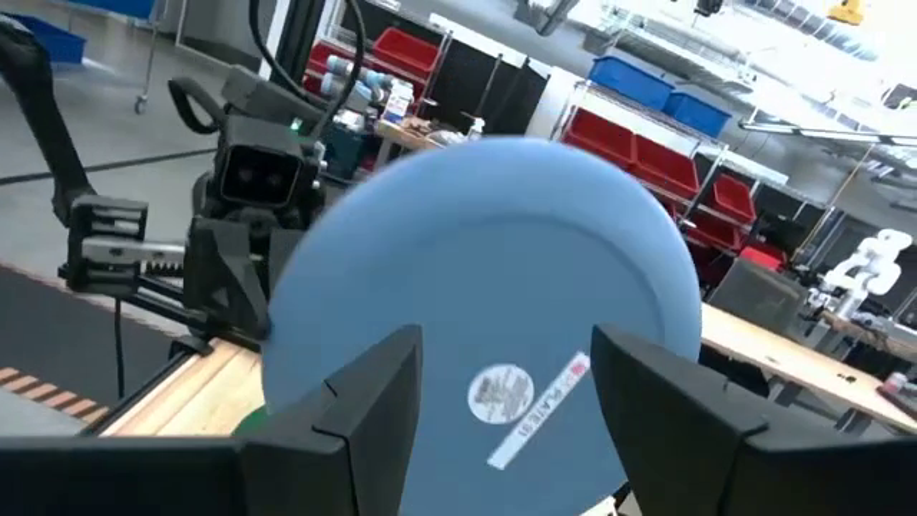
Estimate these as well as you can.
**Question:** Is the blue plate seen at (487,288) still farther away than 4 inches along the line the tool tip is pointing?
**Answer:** Yes.

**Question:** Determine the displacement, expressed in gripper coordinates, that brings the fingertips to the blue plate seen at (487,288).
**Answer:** 0.1 inches to the right, 1.7 inches down, 4.9 inches forward.

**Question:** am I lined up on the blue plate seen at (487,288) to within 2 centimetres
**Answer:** No.

